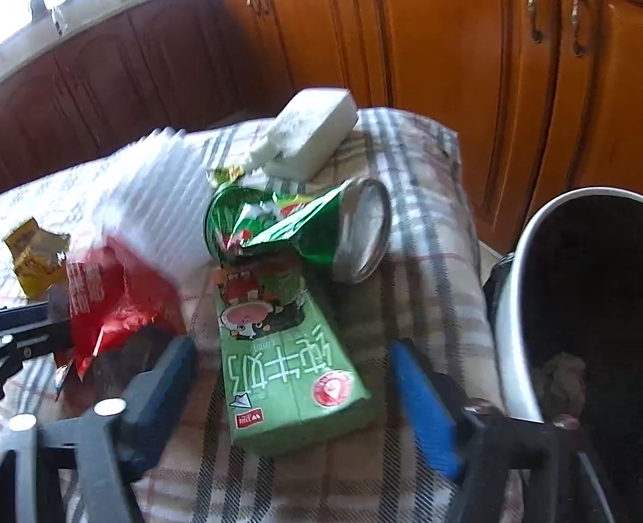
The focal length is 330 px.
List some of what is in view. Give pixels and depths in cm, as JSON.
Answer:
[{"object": "white bin", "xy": [521, 314], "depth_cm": 11.8}, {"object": "green carton", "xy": [284, 368], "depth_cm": 11.2}]

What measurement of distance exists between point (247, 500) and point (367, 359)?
0.08 metres

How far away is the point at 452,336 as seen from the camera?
0.414 feet

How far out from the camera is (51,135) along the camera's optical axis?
956 mm

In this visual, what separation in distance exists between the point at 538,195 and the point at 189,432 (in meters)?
0.64

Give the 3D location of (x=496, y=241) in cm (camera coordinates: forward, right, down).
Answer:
(68.0, 40.0, -4.3)

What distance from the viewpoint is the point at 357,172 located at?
216 millimetres

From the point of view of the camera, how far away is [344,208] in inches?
4.77

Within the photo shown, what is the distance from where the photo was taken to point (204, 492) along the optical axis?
107mm

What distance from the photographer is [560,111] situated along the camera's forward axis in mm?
388

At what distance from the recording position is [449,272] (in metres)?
0.15

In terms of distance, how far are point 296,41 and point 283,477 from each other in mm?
1029

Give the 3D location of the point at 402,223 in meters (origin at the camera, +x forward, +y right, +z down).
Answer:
(0.175, 0.044, -0.020)

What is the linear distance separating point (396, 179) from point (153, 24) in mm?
1390

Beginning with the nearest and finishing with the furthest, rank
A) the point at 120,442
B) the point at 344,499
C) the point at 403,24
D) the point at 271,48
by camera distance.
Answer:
the point at 120,442
the point at 344,499
the point at 403,24
the point at 271,48

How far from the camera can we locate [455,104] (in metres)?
0.56

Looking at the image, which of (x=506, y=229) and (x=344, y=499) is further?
(x=506, y=229)
